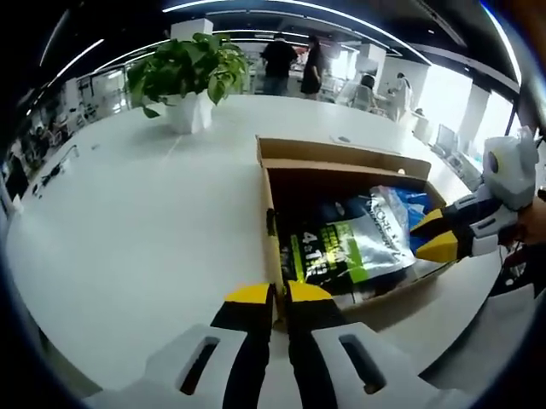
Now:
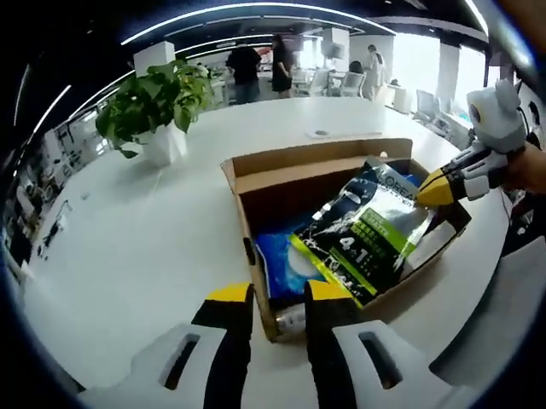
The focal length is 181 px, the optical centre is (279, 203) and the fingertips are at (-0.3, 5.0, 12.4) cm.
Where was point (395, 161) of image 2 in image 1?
[412, 179]
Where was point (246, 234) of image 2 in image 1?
[270, 205]
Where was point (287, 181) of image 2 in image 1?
[318, 169]
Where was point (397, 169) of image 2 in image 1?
[412, 187]
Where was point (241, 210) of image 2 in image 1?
[267, 182]
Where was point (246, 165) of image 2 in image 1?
[271, 149]
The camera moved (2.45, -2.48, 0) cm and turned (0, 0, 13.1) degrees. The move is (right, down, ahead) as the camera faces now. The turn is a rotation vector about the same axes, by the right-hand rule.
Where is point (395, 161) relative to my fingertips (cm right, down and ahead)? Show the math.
Match in image 1: (412, 179)
Lens distortion: too large to triangulate
Depth by eye ≈ 23.9 cm
Right of the camera ≈ 18.4 cm
Down from the camera ≈ -6.6 cm
From the fingertips = (right, down, depth) − fingertips = (18.4, -6.6, 23.9) − (-0.3, 5.0, 12.4) = (18.7, -11.6, 11.5) cm
Is that point where the fingertips would close? no
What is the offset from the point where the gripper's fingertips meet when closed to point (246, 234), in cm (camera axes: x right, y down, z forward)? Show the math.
Match in image 1: (270, 205)
Lens distortion: small
With the camera's turn undone = (270, 205) rotated by (0, 0, -13.1) degrees = (271, 207)
Parallax in y = 207 − 234 = -27 px
Pixels from centre = 207 − 203 = 4 px
Depth = (focal length × move down − pixels from centre × move ahead) / parallax = (181 × (-2.48) − 4 × 0) / (-27) = (-448.88 − 0) / (-27) = -448.88 / (-27) = 16.6 cm
Right of the camera ≈ -3.2 cm
Down from the camera ≈ 3.0 cm
From the fingertips = (right, down, depth) − fingertips = (-3.2, 3.0, 16.6) − (-0.3, 5.0, 12.4) = (-2.9, -2.0, 4.2) cm
Is that point where the fingertips would close? no
